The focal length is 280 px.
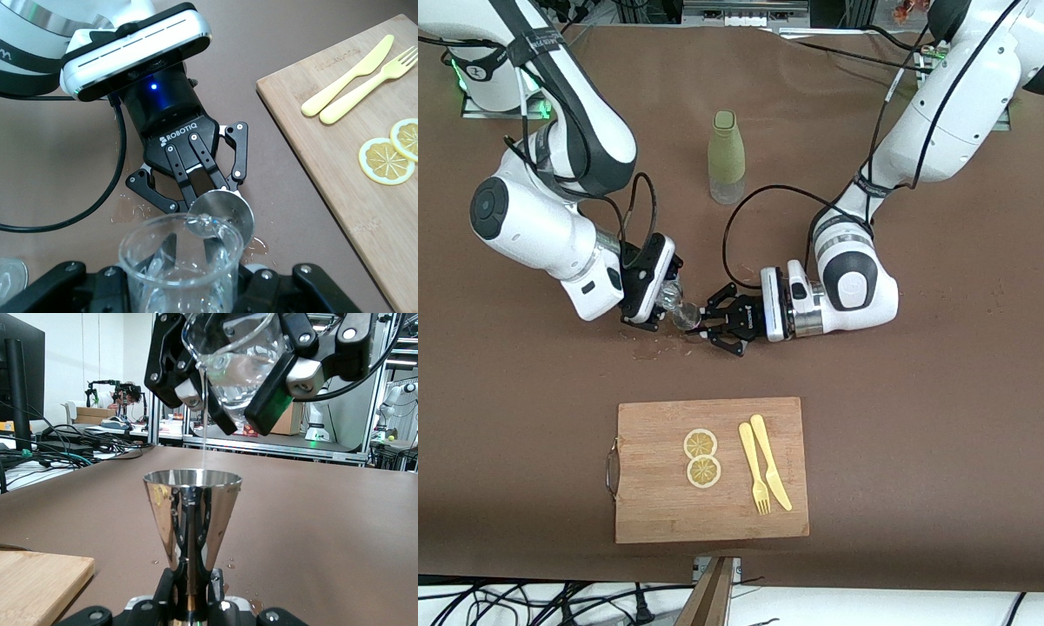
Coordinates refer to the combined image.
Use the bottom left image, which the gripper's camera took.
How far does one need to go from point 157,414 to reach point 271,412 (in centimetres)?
118.5

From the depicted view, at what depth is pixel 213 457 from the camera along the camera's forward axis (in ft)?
3.83

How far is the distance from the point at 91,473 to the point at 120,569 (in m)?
0.48

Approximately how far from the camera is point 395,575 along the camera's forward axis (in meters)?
0.35

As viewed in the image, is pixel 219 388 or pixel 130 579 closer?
pixel 219 388

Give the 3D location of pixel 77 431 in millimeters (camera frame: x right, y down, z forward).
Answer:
(-486, -139, 1041)

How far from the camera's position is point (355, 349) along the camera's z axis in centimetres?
19.0

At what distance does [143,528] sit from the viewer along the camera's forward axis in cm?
43.6

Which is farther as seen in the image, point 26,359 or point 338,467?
point 338,467

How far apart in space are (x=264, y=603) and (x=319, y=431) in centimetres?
236.0

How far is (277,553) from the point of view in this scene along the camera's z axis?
1.277ft

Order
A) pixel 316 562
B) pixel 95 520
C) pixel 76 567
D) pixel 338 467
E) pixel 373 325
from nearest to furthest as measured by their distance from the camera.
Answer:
pixel 373 325, pixel 76 567, pixel 316 562, pixel 95 520, pixel 338 467

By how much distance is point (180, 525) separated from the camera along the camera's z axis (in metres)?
0.12

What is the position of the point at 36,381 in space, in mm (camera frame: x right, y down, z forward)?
(-614, -313, 1009)

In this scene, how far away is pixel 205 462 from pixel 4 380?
672 millimetres

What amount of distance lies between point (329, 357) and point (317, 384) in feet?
0.07

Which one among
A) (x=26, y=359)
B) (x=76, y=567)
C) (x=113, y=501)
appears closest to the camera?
(x=76, y=567)

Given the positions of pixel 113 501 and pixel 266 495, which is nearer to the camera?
pixel 113 501

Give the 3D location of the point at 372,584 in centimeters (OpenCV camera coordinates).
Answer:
(19.6, 13.8, 32.9)

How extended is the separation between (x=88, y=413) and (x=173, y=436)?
970 millimetres

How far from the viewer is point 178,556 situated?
12.2 centimetres

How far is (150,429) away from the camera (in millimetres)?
1332

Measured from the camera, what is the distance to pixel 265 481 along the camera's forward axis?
0.82 metres
